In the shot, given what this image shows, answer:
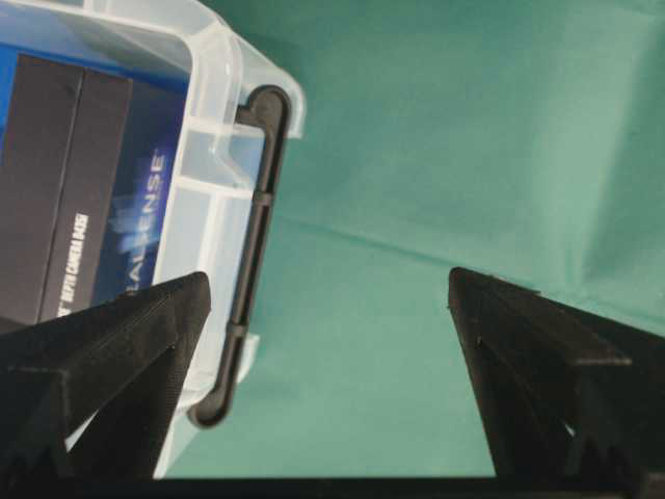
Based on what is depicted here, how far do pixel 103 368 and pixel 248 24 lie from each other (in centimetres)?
32.1

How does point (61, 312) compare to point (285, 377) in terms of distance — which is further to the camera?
point (285, 377)

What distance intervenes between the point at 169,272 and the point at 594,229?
246 mm

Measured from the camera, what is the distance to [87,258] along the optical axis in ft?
0.938

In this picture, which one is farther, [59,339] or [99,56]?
[99,56]

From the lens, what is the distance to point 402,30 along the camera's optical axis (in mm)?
375

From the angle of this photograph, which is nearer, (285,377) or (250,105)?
(250,105)

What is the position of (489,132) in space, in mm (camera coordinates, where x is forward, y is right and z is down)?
(375, 89, -69)

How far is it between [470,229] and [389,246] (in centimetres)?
4.7

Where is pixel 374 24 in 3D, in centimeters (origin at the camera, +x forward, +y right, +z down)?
(37.6, 2.5, -13.0)

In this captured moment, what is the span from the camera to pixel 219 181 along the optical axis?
23.0 cm

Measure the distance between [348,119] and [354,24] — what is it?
5.2cm

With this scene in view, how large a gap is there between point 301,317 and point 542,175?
16.0 cm

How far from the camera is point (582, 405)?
0.094m

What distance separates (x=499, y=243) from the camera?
0.382 m

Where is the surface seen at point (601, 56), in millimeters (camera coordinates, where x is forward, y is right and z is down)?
(361, 145, -107)

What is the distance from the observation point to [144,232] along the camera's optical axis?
1.059 feet

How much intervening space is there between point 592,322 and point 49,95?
0.244m

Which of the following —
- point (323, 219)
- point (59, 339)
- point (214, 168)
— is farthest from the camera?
point (323, 219)

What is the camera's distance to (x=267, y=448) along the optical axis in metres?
0.419

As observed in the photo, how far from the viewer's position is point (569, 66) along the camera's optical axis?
14.33 inches

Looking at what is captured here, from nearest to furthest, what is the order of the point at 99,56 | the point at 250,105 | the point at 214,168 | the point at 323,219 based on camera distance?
1. the point at 214,168
2. the point at 250,105
3. the point at 99,56
4. the point at 323,219

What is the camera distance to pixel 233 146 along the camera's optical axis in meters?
0.261
